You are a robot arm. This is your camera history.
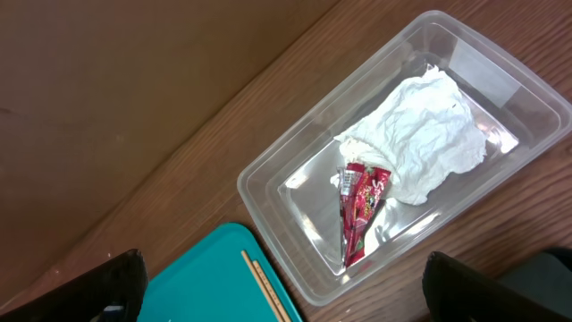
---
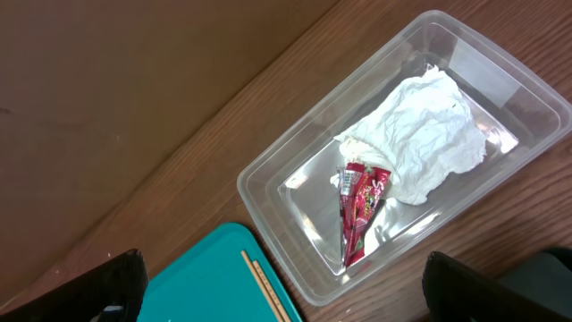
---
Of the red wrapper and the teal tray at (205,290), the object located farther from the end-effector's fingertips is the teal tray.
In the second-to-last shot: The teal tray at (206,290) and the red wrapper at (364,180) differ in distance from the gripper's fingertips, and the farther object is the teal tray.
